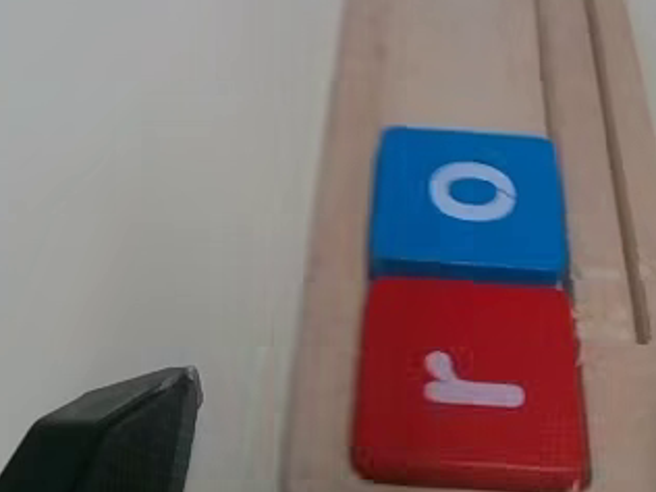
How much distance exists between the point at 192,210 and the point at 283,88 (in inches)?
1.53

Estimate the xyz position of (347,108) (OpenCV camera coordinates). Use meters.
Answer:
(0.004, -0.027, 0.165)

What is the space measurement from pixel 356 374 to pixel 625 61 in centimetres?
10.0

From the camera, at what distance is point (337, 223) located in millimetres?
144

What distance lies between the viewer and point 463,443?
10.7 centimetres

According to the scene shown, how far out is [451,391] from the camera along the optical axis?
0.11m

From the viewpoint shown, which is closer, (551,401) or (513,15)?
(551,401)

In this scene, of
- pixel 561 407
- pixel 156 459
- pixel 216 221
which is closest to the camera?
pixel 156 459

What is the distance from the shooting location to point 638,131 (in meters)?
0.16

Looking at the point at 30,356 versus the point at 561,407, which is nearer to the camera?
the point at 561,407

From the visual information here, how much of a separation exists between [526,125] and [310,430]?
80 mm

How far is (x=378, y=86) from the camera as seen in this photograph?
0.556ft

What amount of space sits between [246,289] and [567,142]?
6.8cm

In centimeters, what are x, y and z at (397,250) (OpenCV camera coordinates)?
(1.1, 0.1, 12.5)

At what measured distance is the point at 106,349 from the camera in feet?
0.47

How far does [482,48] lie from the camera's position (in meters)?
0.18

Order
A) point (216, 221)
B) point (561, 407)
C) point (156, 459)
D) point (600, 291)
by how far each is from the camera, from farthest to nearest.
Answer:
point (216, 221), point (600, 291), point (561, 407), point (156, 459)

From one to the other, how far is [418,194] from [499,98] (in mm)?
46

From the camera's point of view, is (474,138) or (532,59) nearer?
(474,138)

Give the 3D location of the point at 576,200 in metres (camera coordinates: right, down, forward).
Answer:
(0.045, -0.008, 0.147)

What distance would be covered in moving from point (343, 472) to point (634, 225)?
0.07 meters

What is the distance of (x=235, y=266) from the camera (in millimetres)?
153

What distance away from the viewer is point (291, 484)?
115 millimetres
